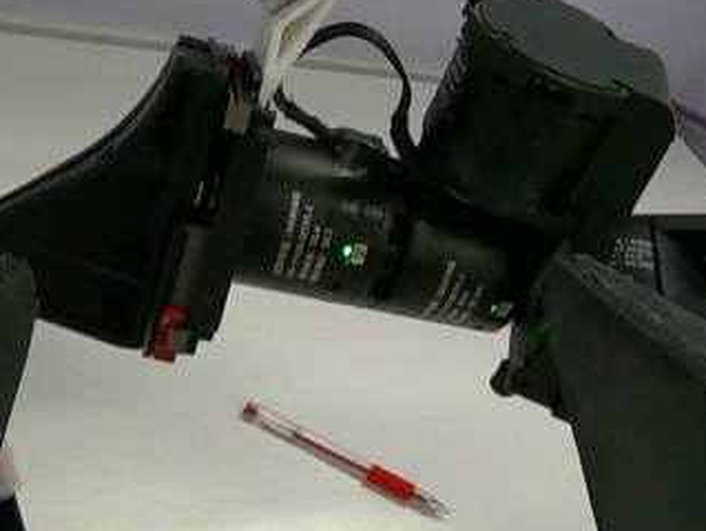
| true distance the point at (499, 439) to the point at (71, 481) | 27.9 cm |
| the point at (587, 91) depth from viewpoint | 24.8 cm |
| the point at (691, 58) behind the point at (499, 439) (depth) | 46.1 cm |
| farther from lens, the point at (496, 448) or the point at (530, 189) | the point at (496, 448) |
